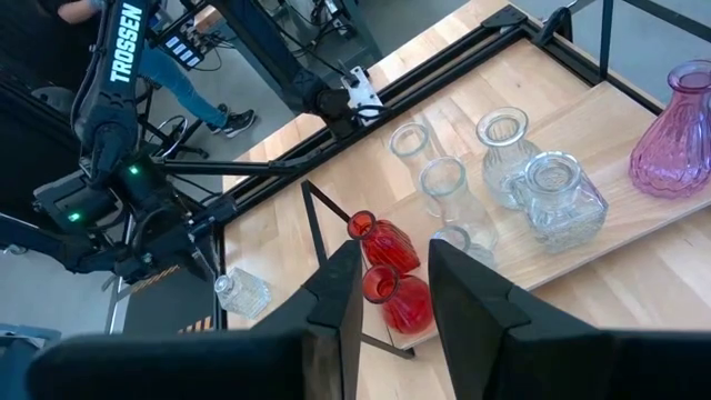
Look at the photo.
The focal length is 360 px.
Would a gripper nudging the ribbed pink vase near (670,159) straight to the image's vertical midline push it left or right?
Left.
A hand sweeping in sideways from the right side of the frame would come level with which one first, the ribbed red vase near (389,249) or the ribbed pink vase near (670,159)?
The ribbed pink vase.
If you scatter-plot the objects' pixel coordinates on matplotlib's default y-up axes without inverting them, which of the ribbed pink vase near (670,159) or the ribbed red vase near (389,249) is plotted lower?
The ribbed pink vase.
